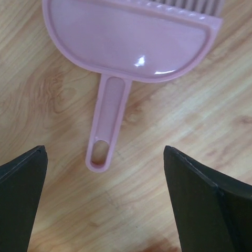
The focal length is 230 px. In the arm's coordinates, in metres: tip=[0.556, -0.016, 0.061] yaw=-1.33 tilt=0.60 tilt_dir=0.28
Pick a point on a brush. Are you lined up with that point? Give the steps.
Brush: pixel (131, 42)
Where the gripper would land if lowered straight down: (99, 135)
Error right in the picture ≈ 0.025 m
Error up in the picture ≈ 0.071 m
Picture right, in the arm's axes = (cos(yaw), sin(yaw)) = (cos(-1.33), sin(-1.33)) = (0.238, -0.971)
Picture up, in the arm's axes = (-sin(yaw), cos(yaw)) = (0.971, 0.238)
Move = error right · picture right + error up · picture up = 0.025 · (0.238, -0.971) + 0.071 · (0.971, 0.238) = (0.075, -0.007) m
Goal = tip + move = (0.556, -0.016) + (0.075, -0.007) = (0.631, -0.023) m
Length of the move = √(0.075² + (-0.007)²) = 0.075 m
Lined up (within 0.02 m)? 0.075 ≥ 0.02, so no
